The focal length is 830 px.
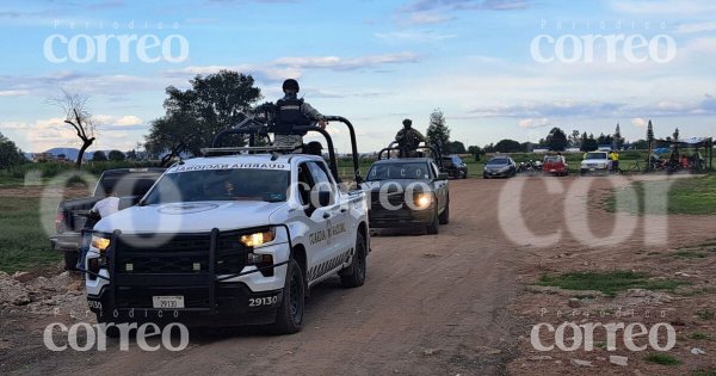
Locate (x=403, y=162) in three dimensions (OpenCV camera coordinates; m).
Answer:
(1.11, -0.60, 19.95)

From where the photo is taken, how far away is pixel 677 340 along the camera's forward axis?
775cm

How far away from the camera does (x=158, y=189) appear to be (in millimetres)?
9656

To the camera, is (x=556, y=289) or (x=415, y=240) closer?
(x=556, y=289)

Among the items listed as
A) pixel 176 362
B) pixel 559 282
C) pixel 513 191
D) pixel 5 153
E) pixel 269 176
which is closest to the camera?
pixel 176 362

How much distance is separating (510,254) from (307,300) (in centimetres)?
573

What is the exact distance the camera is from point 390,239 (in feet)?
60.6

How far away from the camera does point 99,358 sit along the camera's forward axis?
25.4 feet

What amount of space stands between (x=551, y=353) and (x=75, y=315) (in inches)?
228

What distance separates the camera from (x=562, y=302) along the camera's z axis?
998 cm

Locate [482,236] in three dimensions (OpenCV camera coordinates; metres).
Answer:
(2.81, 1.10, 18.67)

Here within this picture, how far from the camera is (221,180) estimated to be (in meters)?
9.53

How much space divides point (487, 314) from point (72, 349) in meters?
4.48

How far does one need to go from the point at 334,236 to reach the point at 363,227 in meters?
1.86

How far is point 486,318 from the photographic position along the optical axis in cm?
923

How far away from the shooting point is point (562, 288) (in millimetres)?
11070

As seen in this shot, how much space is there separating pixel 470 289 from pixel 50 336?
17.7ft

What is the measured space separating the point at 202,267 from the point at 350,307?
9.03 ft

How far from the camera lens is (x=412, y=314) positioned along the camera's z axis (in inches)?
374

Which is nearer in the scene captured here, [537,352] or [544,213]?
[537,352]

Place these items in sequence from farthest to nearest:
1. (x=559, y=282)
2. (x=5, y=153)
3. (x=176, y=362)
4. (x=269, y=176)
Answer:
(x=5, y=153), (x=559, y=282), (x=269, y=176), (x=176, y=362)

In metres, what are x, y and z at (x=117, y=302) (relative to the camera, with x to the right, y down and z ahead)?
(-2.31, 1.10, 7.97)

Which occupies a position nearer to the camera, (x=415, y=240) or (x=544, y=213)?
(x=415, y=240)
